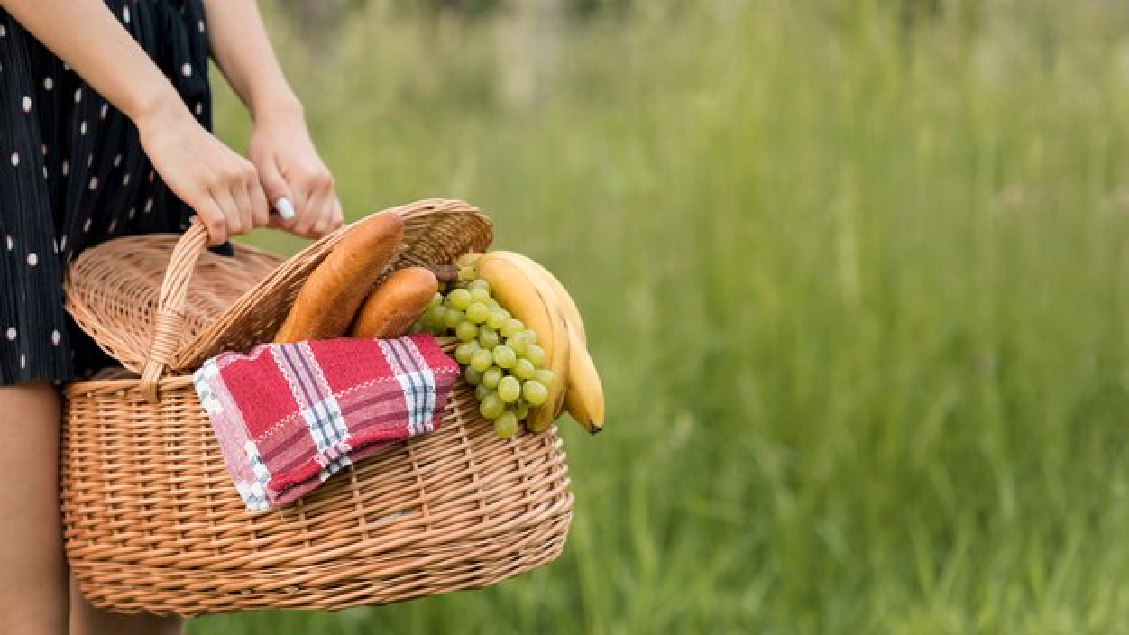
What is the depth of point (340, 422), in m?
2.221
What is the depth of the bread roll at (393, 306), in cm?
225.3
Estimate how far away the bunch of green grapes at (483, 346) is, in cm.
229.9
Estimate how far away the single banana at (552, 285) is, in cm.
237.9
